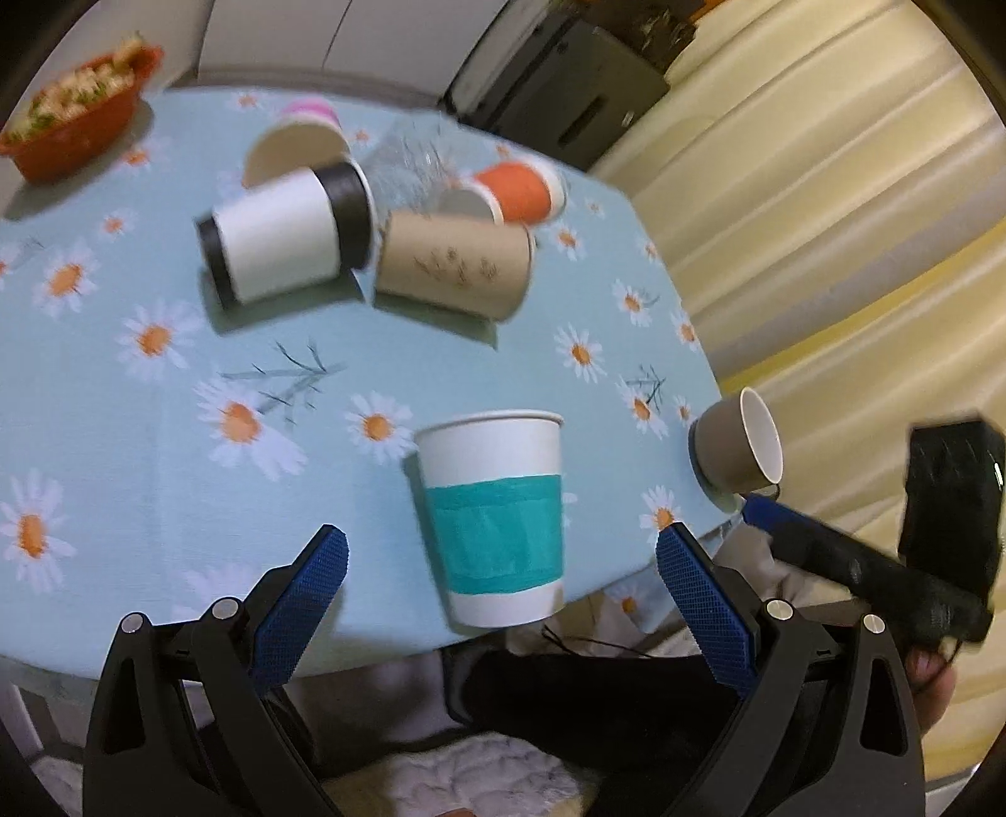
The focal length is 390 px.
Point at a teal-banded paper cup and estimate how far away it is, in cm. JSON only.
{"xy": [490, 469], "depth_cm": 15.6}
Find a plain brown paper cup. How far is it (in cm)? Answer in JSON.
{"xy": [456, 262], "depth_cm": 20.8}
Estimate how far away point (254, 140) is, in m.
0.214
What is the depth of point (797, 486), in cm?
71.0
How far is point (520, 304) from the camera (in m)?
0.233
